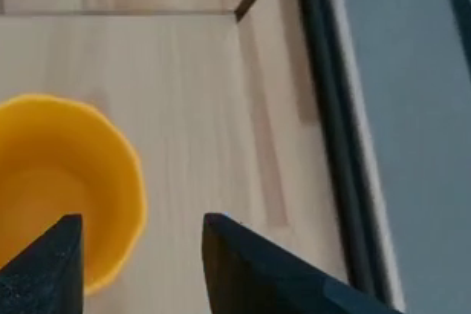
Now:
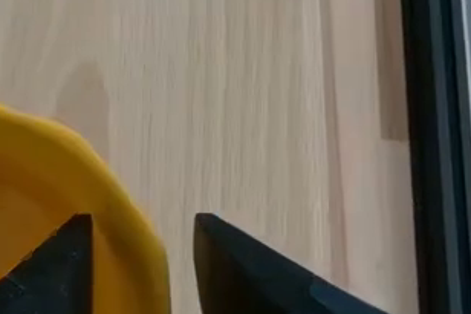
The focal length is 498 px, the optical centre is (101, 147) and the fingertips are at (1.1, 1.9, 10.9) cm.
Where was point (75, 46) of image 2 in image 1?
[89, 78]
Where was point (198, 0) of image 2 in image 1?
[161, 45]
